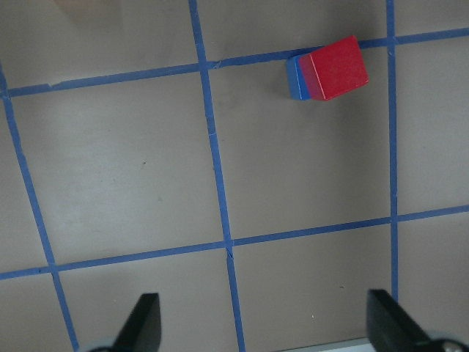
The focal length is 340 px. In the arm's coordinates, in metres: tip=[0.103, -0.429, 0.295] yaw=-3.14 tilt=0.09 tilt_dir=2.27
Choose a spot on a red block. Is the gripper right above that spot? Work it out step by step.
Red block: pixel (334, 71)
Where the gripper would land: (233, 182)
Gap right in the picture ≈ 0.097 m
Gap up in the picture ≈ 0.128 m
Picture right, in the arm's axes = (cos(yaw), sin(yaw)) = (cos(-3.14), sin(-3.14)) = (-1.000, -0.002)
Picture up, in the arm's axes = (-sin(yaw), cos(yaw)) = (0.002, -1.000)
Move = gap right × picture right + gap up × picture up = 0.097 × (-1.000, -0.002) + 0.128 × (0.002, -1.000) = (-0.097, -0.128) m
Target = tip + move = (0.103, -0.429) + (-0.097, -0.128) = (0.006, -0.557) m
Length of the move = √((-0.097)² + (-0.128)²) = 0.161 m
Lined up (within 0.02 m)? 0.161 ≥ 0.02, so no
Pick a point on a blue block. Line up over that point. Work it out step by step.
Blue block: pixel (298, 89)
Where the gripper would land: (233, 182)
Gap right in the picture ≈ 0.074 m
Gap up in the picture ≈ 0.115 m
Picture right, in the arm's axes = (cos(yaw), sin(yaw)) = (cos(-3.14), sin(-3.14)) = (-1.000, -0.002)
Picture up, in the arm's axes = (-sin(yaw), cos(yaw)) = (0.002, -1.000)
Move = gap right × picture right + gap up × picture up = 0.074 × (-1.000, -0.002) + 0.115 × (0.002, -1.000) = (-0.074, -0.115) m
Target = tip + move = (0.103, -0.429) + (-0.074, -0.115) = (0.029, -0.544) m
Length of the move = √((-0.074)² + (-0.115)²) = 0.137 m
Lined up to begin with (within 0.02 m)? 0.137 ≥ 0.02, so no
